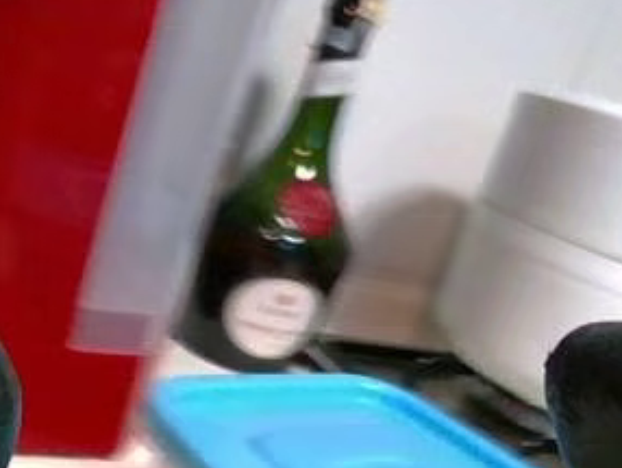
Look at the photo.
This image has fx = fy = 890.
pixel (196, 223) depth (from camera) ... 35.4 cm
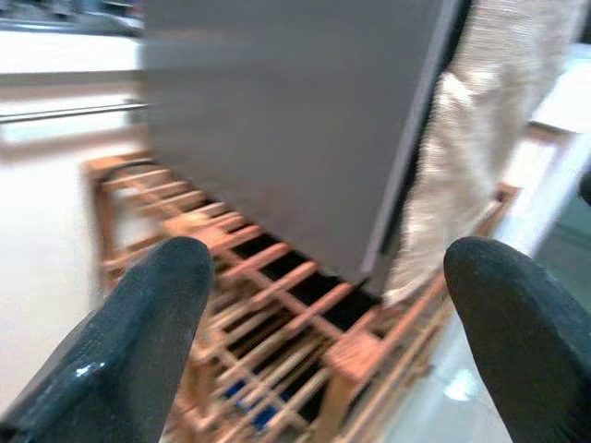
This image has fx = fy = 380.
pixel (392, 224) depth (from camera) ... 33.2 cm
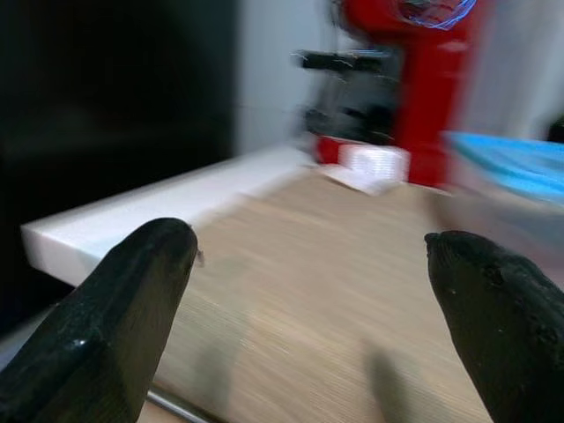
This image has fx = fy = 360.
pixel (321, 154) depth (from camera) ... 50.6 cm
